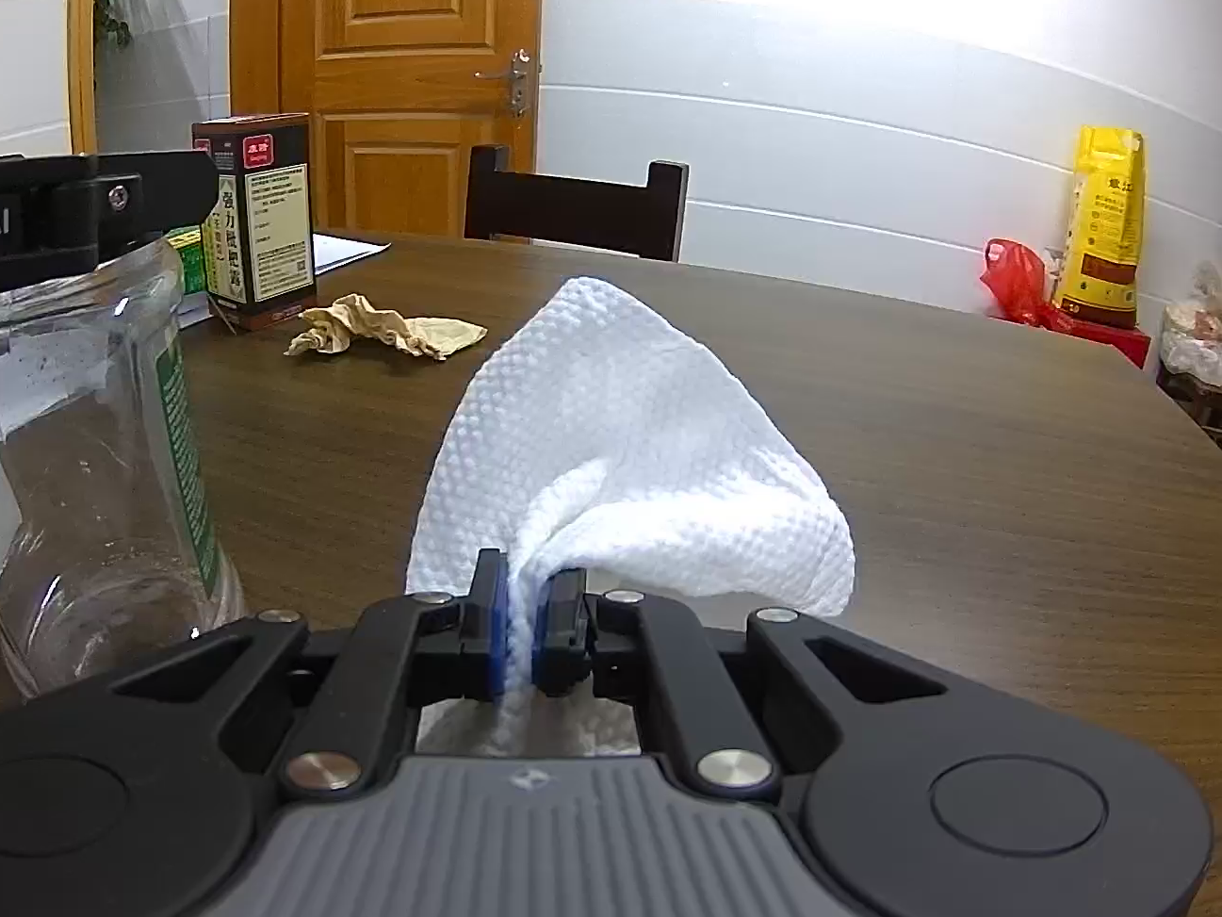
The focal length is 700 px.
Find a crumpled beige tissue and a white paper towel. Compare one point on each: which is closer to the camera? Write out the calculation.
Crumpled beige tissue: pixel (384, 332), depth ~ 44.7 cm
White paper towel: pixel (629, 450), depth ~ 15.4 cm
Depths: 15.4 < 44.7
Closer to the camera: white paper towel
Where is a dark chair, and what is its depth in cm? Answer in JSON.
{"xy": [578, 204], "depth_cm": 116.9}
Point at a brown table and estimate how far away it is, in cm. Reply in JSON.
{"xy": [940, 468], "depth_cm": 33.6}
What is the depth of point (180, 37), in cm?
212.1
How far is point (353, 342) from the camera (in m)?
0.464
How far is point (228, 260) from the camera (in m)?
0.464
